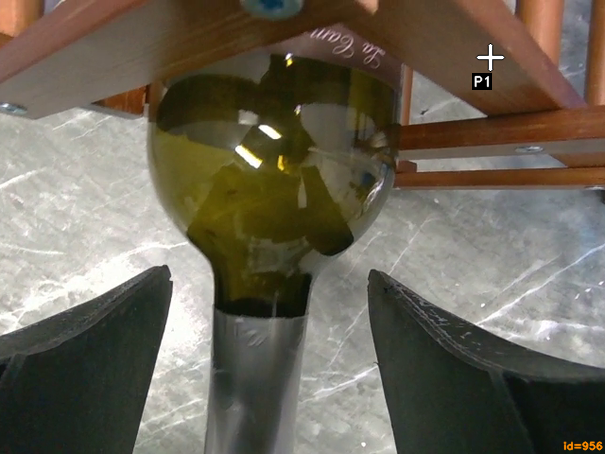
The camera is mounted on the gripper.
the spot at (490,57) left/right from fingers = 4.8 cm to the right
